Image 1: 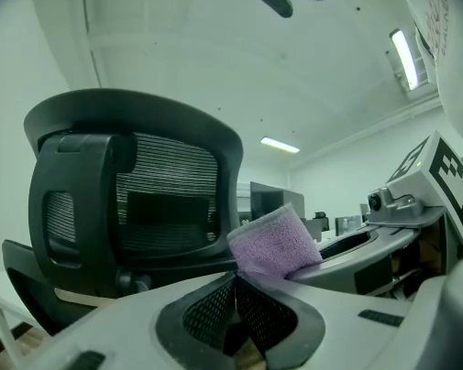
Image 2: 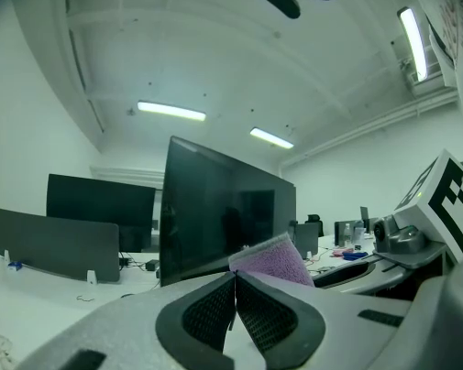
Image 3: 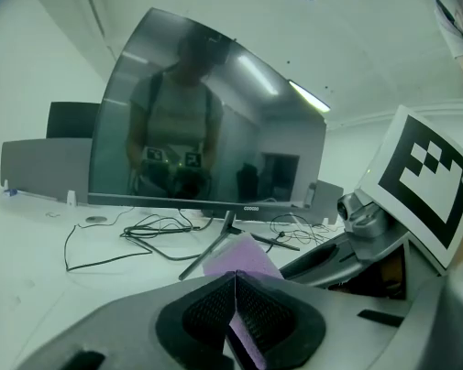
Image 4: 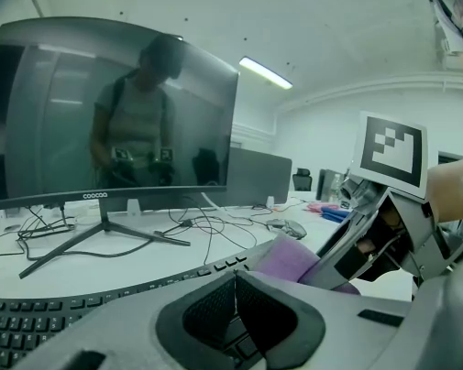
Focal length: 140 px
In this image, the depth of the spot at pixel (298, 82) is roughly 2.72 m.
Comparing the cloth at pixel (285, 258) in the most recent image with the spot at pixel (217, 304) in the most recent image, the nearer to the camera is the spot at pixel (217, 304) in the most recent image.
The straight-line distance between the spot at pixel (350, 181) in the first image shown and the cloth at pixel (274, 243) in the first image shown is 4.05 m.
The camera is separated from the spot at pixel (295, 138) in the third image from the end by 3.70 m.
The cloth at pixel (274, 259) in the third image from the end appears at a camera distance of 0.10 m.
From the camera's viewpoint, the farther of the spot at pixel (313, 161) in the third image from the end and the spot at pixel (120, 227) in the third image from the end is the spot at pixel (313, 161) in the third image from the end.
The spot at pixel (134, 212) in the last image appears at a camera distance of 0.39 m.
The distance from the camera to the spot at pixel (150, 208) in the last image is 0.43 m.
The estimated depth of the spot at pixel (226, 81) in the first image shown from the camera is 2.32 m.
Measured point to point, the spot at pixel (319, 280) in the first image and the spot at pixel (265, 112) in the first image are 3.51 m apart.
